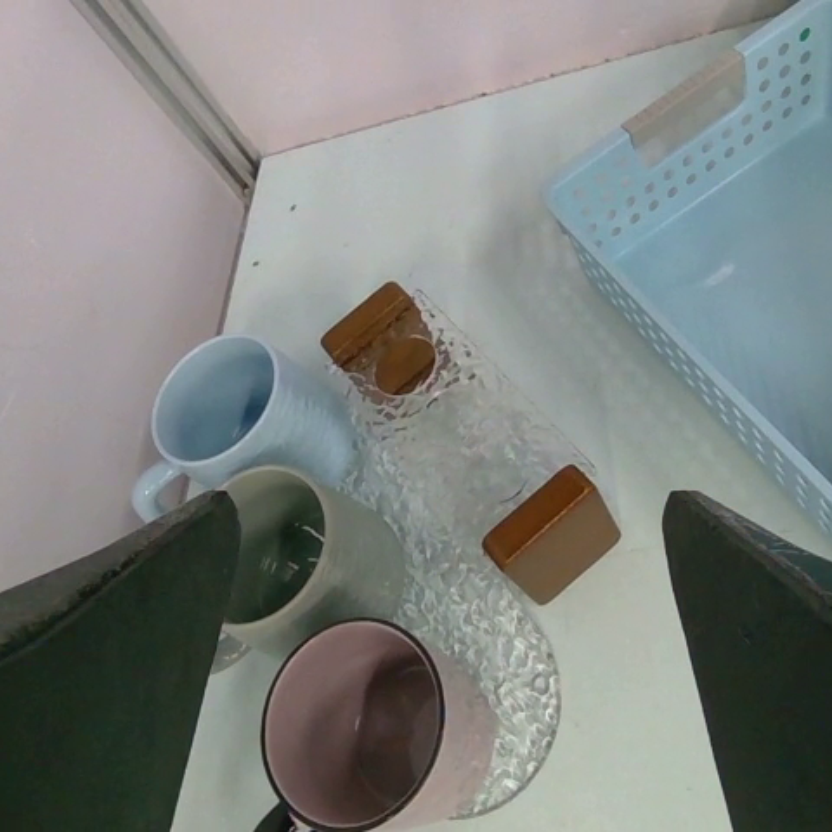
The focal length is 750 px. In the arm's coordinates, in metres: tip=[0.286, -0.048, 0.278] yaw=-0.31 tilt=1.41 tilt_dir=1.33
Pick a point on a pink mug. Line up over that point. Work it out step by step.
Pink mug: at (377, 720)
Where the gripper would land: (644, 711)
Offset right in the image ≈ -0.142 m
Offset up in the image ≈ 0.002 m
Image right, in the arm's axes = (cos(yaw), sin(yaw)) = (cos(-0.31), sin(-0.31)) = (0.952, -0.305)
Image up, in the arm's axes = (-sin(yaw), cos(yaw)) = (0.305, 0.952)
Move = offset right × image right + offset up × image up = -0.142 × (0.952, -0.305) + 0.002 × (0.305, 0.952) = (-0.135, 0.045) m
Target = tip + move = (0.286, -0.048) + (-0.135, 0.045) = (0.151, -0.003) m
Distance to move = √((-0.135)² + 0.045²) = 0.142 m
Lined up already (within 0.02 m)? 0.142 ≥ 0.02, so no
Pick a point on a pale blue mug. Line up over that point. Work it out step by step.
Pale blue mug: at (214, 406)
Where the gripper would land: (644, 711)
Offset right in the image ≈ -0.251 m
Offset up in the image ≈ 0.196 m
Image right, in the arm's axes = (cos(yaw), sin(yaw)) = (cos(-0.31), sin(-0.31)) = (0.952, -0.305)
Image up, in the arm's axes = (-sin(yaw), cos(yaw)) = (0.305, 0.952)
Move = offset right × image right + offset up × image up = -0.251 × (0.952, -0.305) + 0.196 × (0.305, 0.952) = (-0.179, 0.263) m
Target = tip + move = (0.286, -0.048) + (-0.179, 0.263) = (0.107, 0.215) m
Distance to move = √((-0.179)² + 0.263²) = 0.318 m
Lined up already (within 0.02 m)? 0.318 ≥ 0.02, so no
